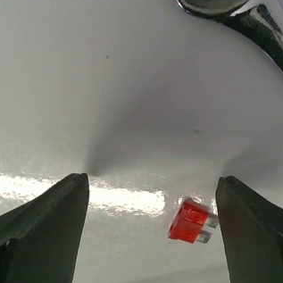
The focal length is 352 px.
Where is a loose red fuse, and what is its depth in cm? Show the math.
Position in the image: (192, 222)
Edge pixels: (176, 216), (209, 231)
Span in pixels = sqrt((209 - 176)^2 + (231 - 216)^2) = 36 px
Actual span ≈ 1.8 cm
Distance = focal length * actual span / span in pixels = 352 * 1.8 / 36 = 17.6 cm
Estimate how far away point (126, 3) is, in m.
0.127
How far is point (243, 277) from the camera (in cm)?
10.7
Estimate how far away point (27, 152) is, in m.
0.155
